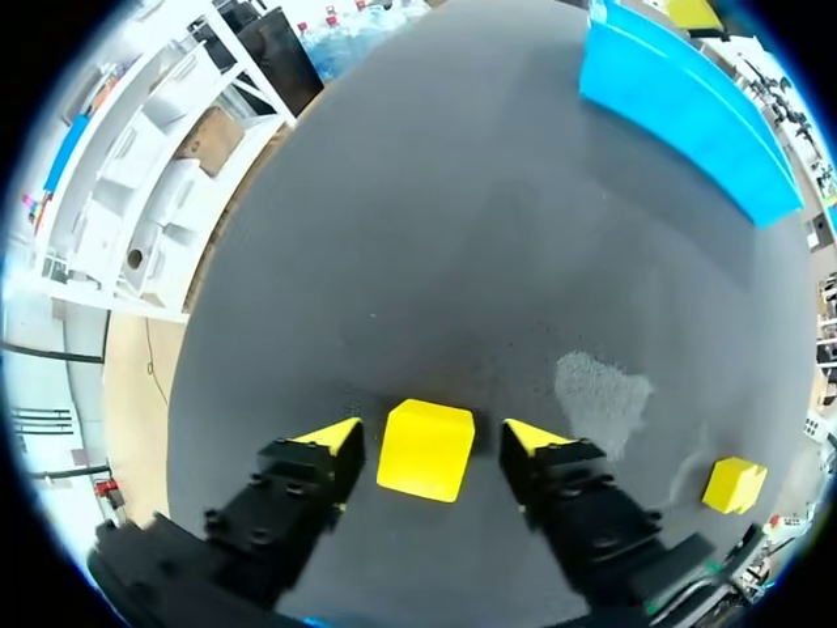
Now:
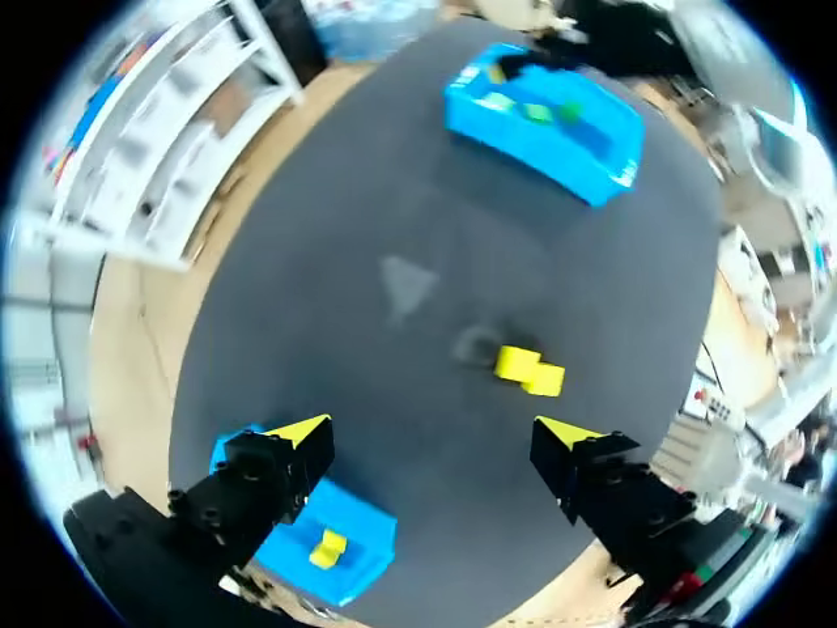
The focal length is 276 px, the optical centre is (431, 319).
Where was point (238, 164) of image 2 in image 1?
[232, 202]
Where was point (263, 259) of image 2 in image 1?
[248, 365]
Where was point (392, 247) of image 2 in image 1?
[568, 332]
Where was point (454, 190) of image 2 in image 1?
[637, 200]
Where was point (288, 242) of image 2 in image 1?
[296, 327]
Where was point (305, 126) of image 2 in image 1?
hidden
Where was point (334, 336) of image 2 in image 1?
[447, 534]
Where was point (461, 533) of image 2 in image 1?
out of view
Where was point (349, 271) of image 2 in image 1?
[472, 400]
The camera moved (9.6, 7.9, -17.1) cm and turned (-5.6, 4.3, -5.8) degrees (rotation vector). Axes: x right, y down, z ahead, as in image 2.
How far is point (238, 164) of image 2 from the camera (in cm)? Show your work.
Match in image 1: (232, 202)
Lens distortion: too large to triangulate
Estimated depth ≈ 102.5 cm
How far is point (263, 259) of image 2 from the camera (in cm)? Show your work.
Match in image 1: (248, 365)
Lens distortion: too large to triangulate
Estimated depth ≈ 29.7 cm
